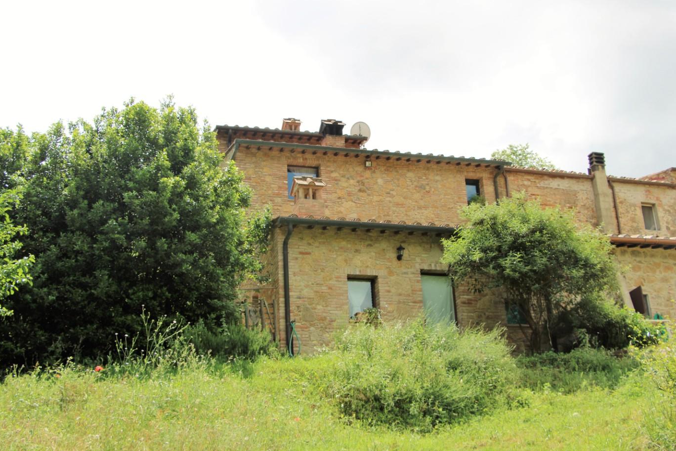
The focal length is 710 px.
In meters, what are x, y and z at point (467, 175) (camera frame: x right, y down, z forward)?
(4.13, -1.59, 22.64)

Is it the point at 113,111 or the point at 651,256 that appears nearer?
the point at 113,111

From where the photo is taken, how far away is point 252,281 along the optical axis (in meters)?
18.4

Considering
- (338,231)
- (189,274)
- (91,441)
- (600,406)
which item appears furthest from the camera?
(338,231)

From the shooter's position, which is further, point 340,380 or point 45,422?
point 340,380

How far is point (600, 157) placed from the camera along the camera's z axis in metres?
23.9

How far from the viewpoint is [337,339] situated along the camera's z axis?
14935mm

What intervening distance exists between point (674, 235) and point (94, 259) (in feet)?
63.8

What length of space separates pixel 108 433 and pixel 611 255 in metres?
13.9

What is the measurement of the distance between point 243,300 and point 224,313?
1.86 meters

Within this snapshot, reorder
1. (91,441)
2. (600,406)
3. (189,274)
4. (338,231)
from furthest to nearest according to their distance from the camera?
1. (338,231)
2. (189,274)
3. (600,406)
4. (91,441)

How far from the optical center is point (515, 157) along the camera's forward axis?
3426cm

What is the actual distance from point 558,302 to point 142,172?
10308mm

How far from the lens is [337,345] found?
14.5 m

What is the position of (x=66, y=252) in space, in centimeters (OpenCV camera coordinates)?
(-550, 55, 1435)

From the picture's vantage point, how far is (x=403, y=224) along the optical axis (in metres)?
18.1

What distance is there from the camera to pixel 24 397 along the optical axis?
1052cm

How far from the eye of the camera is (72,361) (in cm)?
1285

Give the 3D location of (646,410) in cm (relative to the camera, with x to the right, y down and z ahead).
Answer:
(474, 284, 1088)

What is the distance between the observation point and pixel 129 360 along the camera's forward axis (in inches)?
522

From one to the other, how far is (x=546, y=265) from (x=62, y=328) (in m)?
10.7

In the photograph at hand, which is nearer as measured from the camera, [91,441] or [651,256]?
[91,441]

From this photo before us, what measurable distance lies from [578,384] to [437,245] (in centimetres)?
598
